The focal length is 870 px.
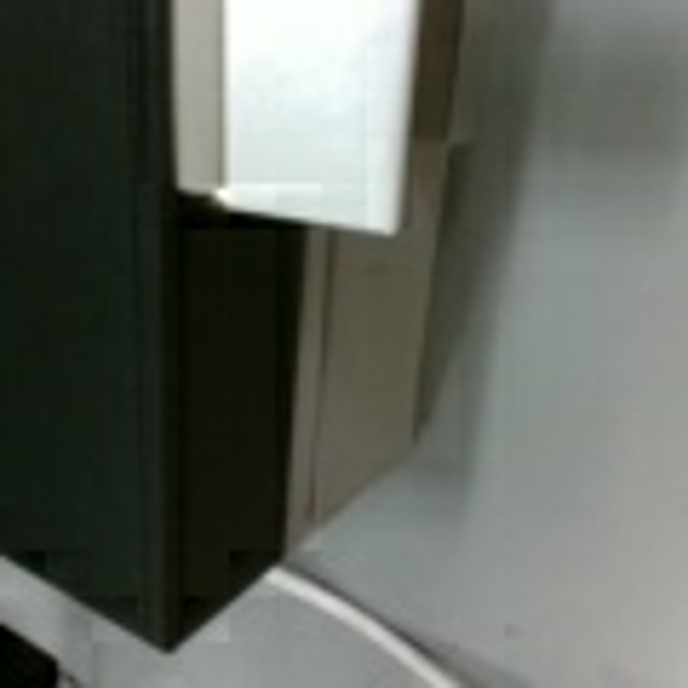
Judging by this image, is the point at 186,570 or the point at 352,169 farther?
the point at 186,570

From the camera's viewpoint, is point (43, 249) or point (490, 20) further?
point (490, 20)

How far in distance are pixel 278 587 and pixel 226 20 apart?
10.09 inches

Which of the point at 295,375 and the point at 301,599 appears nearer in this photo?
the point at 295,375

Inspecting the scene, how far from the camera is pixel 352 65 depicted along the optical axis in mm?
134

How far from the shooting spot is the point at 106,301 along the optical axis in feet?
0.55

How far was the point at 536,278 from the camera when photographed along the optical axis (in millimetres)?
246

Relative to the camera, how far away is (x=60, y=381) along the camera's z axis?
0.18m

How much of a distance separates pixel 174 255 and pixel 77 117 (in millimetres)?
29

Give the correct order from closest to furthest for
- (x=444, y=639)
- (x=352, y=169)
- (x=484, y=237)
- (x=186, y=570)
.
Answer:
(x=352, y=169)
(x=186, y=570)
(x=484, y=237)
(x=444, y=639)

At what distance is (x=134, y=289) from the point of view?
0.16 meters

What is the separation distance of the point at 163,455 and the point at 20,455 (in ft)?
0.15

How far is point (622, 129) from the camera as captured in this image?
8.70 inches

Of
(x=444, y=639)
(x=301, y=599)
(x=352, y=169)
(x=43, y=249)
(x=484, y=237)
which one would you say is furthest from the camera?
(x=301, y=599)

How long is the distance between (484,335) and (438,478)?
0.179 feet

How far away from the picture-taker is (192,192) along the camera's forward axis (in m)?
0.16

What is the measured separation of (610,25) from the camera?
8.47 inches

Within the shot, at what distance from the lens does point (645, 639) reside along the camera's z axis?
264mm

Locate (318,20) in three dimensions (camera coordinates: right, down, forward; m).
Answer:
(-0.008, -0.053, 0.133)

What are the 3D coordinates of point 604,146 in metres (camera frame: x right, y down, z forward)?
(0.060, -0.058, 0.224)

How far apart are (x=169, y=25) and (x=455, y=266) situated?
0.428 feet

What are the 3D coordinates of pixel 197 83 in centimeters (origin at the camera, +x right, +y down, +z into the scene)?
(-2.9, -4.8, 14.6)

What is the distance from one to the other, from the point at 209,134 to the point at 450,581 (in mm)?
195
